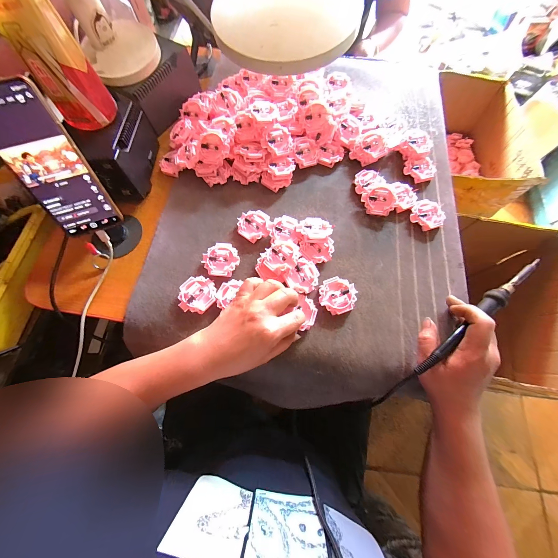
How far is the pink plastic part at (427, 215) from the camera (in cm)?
39.5
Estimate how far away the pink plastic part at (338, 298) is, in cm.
34.7
